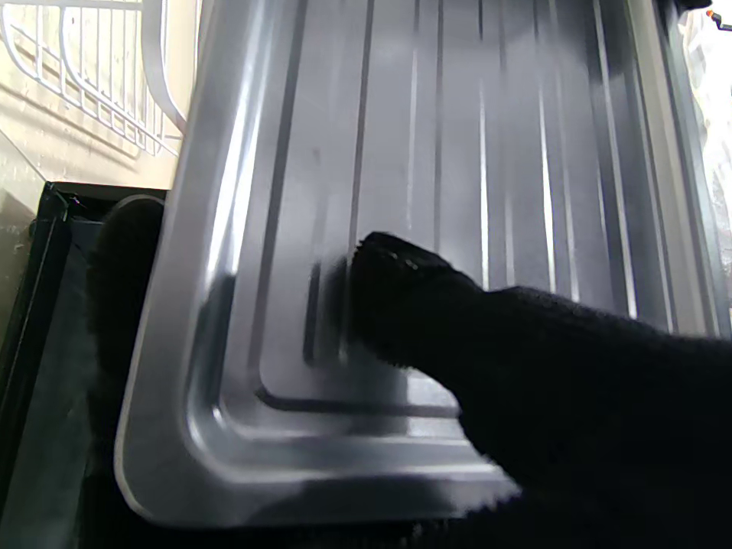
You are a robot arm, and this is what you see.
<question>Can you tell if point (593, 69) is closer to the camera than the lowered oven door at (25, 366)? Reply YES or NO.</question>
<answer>YES</answer>
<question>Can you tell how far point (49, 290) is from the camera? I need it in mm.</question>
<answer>244 mm</answer>
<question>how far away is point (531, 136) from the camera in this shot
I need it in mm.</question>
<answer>166 mm</answer>
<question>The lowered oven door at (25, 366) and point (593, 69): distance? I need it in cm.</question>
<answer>32.0 cm</answer>
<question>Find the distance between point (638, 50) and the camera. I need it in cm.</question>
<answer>18.5 cm</answer>
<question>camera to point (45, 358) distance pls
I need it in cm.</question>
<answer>24.6 cm</answer>
